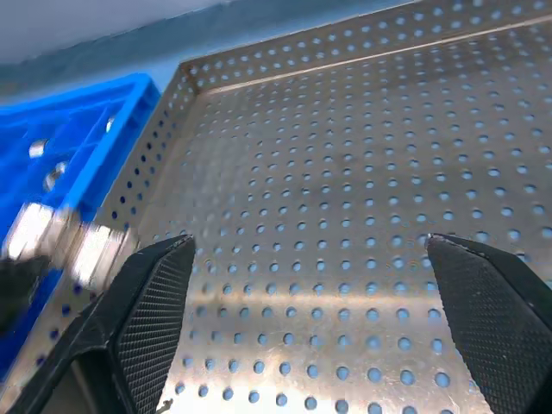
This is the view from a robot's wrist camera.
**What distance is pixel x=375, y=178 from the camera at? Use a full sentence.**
From the lens, pixel x=375, y=178 is about 9.6 inches away.

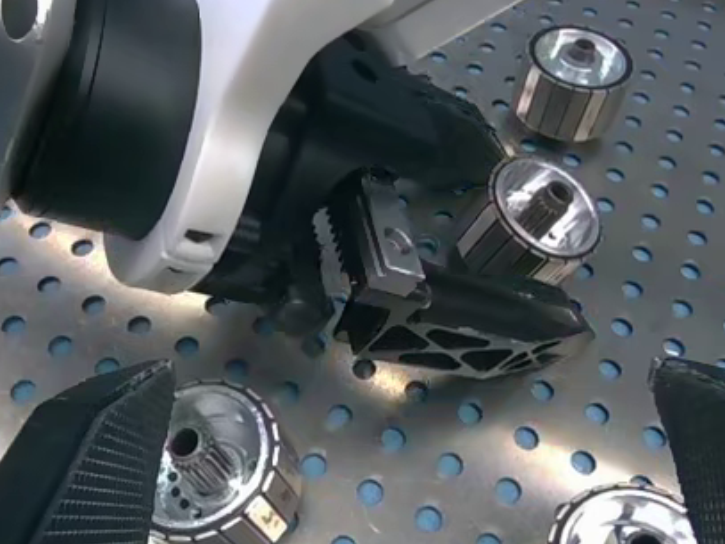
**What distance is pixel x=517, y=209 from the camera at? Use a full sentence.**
From the lens, pixel x=517, y=209 is about 7.8 inches away.

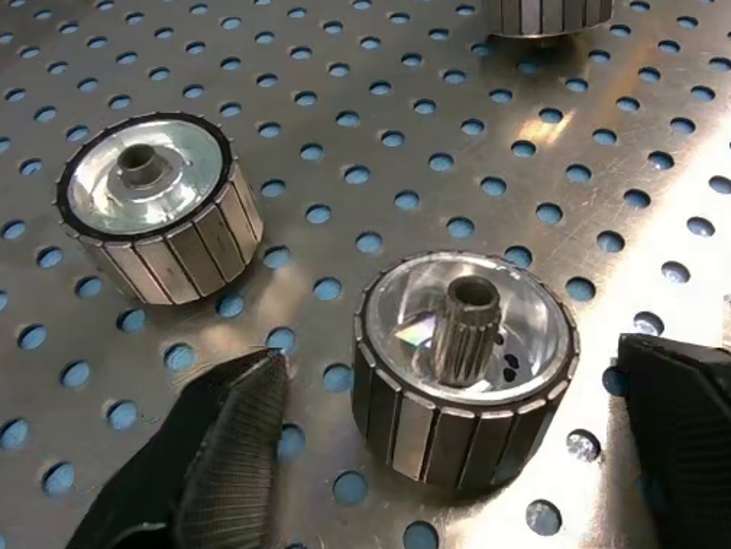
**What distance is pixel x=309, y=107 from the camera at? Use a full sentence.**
From the lens, pixel x=309, y=107 is about 6.3 inches away.

